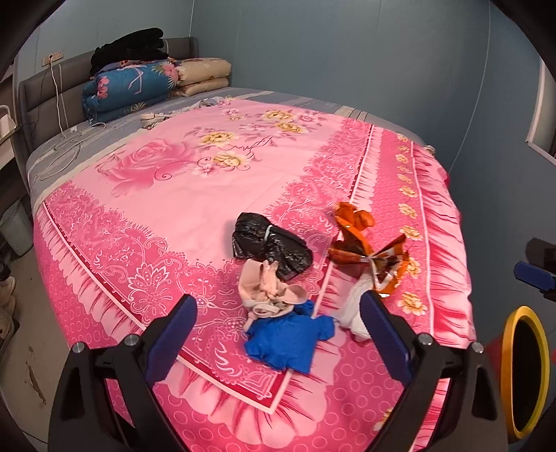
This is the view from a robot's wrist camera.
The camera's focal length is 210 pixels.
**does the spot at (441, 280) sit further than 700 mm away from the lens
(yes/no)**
No

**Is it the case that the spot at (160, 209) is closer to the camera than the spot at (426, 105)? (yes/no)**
Yes

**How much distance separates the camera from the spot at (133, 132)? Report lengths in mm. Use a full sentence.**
The camera sees the spot at (133, 132) at a depth of 686 mm.

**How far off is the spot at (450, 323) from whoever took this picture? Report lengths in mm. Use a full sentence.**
The distance from the camera to the spot at (450, 323) comes out to 234 mm.

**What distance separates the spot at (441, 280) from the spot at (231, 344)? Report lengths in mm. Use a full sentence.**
Measured in 3D, the distance from the spot at (441, 280) to the spot at (231, 344) is 359 mm.

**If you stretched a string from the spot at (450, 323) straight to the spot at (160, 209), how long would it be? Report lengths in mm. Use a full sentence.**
As the crow flies, the spot at (450, 323) to the spot at (160, 209) is 545 mm.

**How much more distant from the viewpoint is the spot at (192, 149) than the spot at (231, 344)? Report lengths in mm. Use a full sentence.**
Taking the spot at (231, 344) as the reference, the spot at (192, 149) is farther away by 340 mm.

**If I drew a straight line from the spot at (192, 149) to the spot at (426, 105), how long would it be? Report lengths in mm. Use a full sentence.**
The actual distance between the spot at (192, 149) and the spot at (426, 105) is close to 1600 mm.

